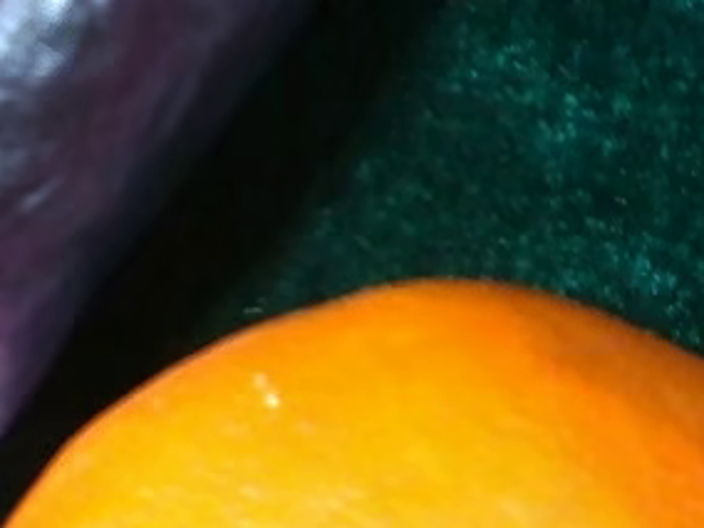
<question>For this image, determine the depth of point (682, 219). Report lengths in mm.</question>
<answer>217 mm</answer>
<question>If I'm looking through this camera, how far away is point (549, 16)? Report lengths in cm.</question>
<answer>21.4 cm</answer>
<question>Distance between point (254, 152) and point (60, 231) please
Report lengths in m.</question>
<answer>0.041 m</answer>
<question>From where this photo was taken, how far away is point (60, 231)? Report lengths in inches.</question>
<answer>7.5 in</answer>
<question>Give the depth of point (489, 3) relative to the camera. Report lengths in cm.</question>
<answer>21.5 cm</answer>
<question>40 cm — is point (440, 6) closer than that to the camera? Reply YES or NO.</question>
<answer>YES</answer>
